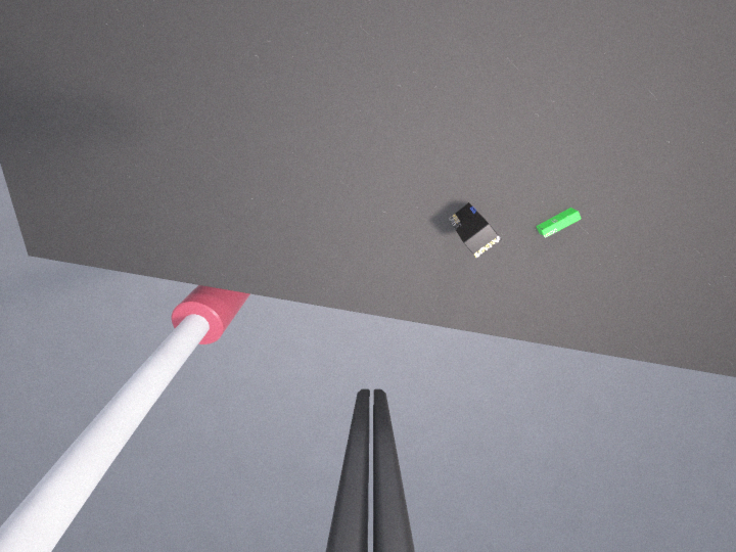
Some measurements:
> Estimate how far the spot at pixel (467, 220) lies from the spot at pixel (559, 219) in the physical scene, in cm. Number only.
14.6
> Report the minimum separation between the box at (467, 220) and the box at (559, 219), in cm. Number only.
8.7
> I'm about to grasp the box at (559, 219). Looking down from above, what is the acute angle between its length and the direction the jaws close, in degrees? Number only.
34
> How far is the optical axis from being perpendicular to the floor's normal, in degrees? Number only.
63
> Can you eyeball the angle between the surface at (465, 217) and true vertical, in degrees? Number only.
0
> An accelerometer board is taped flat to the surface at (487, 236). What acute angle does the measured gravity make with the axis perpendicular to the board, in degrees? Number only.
0
